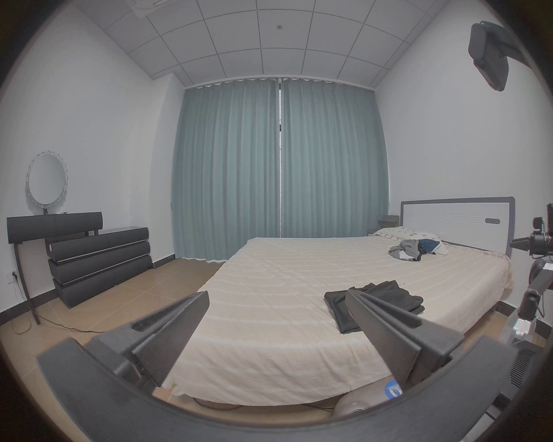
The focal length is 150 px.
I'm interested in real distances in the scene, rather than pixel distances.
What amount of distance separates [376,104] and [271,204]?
2515mm

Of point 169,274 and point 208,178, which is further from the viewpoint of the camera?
point 208,178

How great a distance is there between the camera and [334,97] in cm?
185.0

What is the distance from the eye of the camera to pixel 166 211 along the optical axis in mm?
1889

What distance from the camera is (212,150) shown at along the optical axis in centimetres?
194.1

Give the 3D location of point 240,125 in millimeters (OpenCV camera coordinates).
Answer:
(-499, -1388, 1903)

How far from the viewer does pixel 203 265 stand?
188.7 centimetres

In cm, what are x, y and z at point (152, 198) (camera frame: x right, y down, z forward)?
(-160.3, -29.8, 160.7)

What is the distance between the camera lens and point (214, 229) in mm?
2012

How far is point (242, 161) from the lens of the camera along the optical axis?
1933 millimetres

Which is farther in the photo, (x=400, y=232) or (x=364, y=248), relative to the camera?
(x=400, y=232)

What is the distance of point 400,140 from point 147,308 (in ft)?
10.967

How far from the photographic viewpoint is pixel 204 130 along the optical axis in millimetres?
1922

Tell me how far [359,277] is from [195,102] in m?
3.089

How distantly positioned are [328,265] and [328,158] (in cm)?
164.3

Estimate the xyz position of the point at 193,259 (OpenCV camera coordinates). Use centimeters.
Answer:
(-123.4, 58.6, 206.8)

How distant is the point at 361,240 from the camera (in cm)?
147.9

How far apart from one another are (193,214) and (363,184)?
8.206 ft

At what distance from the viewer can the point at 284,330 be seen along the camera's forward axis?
334 mm

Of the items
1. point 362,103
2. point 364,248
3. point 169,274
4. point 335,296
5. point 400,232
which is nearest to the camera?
point 335,296

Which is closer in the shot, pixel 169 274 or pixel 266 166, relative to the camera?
pixel 169 274

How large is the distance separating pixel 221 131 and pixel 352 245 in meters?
2.233

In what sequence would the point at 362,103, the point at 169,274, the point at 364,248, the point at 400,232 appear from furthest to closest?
the point at 362,103 → the point at 169,274 → the point at 400,232 → the point at 364,248
